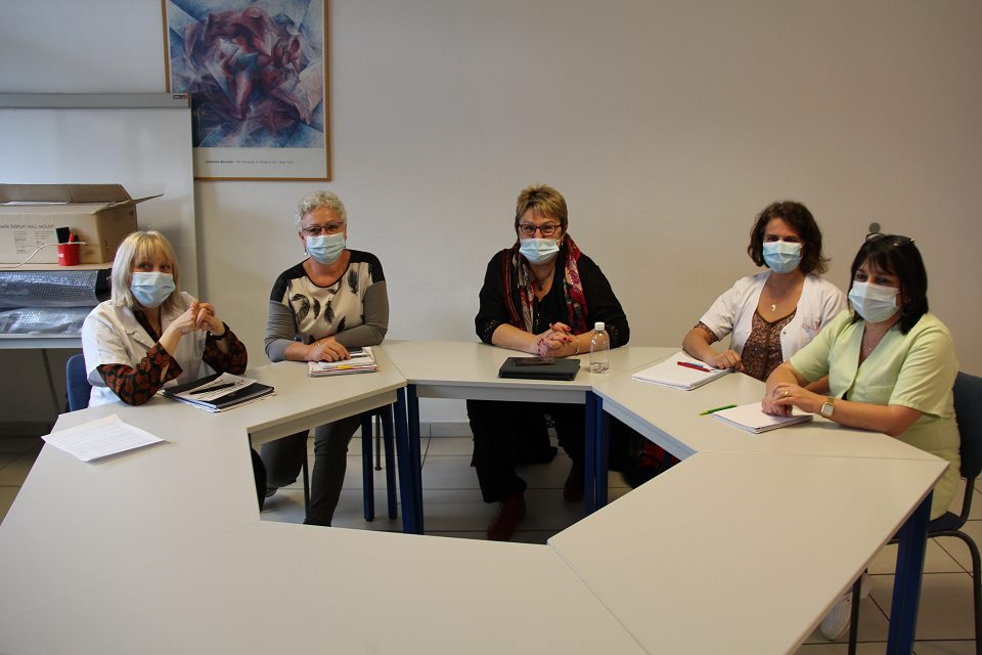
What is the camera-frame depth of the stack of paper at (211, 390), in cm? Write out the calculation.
Edge pixels: (162, 393), (274, 389)
True size across the line of sight ≈ 36.8 cm
Apparent size = √((274 − 162)² + (393 − 389)²) = 112 px
Focal length ≈ 700 px
Depth = focal length × true size / apparent size = 700 × 36.8 / 112 = 230.0 cm
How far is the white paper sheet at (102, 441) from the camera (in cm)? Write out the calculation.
Edge pixels: (42, 438), (163, 441)
True size across the line of sight ≈ 32.9 cm
Apparent size = √((163 − 42)² + (441 − 438)²) = 121 px
Depth = focal length × true size / apparent size = 700 × 32.9 / 121 = 190.3 cm
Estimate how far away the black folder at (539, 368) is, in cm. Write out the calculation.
Edge pixels: (500, 367), (579, 370)
True size across the line of sight ≈ 28.4 cm
Apparent size = √((579 − 500)² + (370 − 367)²) = 79 px
Depth = focal length × true size / apparent size = 700 × 28.4 / 79 = 251.6 cm
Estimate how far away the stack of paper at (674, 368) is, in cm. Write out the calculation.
Edge pixels: (632, 377), (728, 372)
True size across the line of sight ≈ 34.1 cm
Apparent size = √((728 − 632)² + (377 − 372)²) = 96 px
Depth = focal length × true size / apparent size = 700 × 34.1 / 96 = 248.6 cm
